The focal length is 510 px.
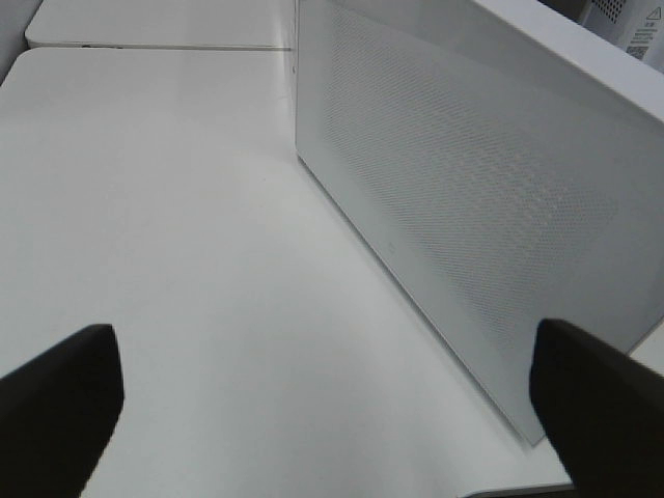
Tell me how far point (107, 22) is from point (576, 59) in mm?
674

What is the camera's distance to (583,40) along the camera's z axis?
239 mm

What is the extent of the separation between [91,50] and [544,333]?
0.705m

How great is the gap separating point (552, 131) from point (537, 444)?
235 millimetres

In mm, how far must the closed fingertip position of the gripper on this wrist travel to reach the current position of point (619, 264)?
180

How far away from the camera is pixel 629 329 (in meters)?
0.247

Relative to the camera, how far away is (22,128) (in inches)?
22.02

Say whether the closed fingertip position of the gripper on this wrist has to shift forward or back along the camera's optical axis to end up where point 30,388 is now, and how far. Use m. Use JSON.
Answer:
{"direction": "back", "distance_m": 0.033}

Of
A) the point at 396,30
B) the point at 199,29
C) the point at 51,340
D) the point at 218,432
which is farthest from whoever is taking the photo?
the point at 199,29

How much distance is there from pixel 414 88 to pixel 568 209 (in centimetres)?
12.6

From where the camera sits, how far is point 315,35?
0.419 metres

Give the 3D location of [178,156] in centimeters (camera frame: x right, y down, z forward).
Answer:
(-16.1, -7.5, 54.6)

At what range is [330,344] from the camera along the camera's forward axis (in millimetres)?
409

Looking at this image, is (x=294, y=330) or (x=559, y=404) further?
(x=294, y=330)

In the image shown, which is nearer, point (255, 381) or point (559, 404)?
point (559, 404)

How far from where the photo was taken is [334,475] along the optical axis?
0.346m

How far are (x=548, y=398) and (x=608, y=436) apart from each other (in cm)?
2.1

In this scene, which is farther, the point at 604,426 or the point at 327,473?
the point at 327,473

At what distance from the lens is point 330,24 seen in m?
0.393

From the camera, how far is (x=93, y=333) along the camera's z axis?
108mm

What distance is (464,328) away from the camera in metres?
0.382

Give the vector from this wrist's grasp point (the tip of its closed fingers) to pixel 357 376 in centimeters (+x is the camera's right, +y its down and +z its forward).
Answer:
(2.1, 8.3, 27.3)

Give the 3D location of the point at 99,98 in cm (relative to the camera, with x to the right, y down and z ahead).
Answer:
(-27.0, -15.0, 60.4)

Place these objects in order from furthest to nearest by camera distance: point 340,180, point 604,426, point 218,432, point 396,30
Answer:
point 340,180, point 218,432, point 396,30, point 604,426

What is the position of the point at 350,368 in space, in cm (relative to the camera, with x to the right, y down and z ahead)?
(1.6, 11.0, 39.7)

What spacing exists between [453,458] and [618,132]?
0.812 ft

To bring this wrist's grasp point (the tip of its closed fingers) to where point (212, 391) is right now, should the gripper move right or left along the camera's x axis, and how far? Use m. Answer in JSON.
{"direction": "left", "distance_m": 0.087}
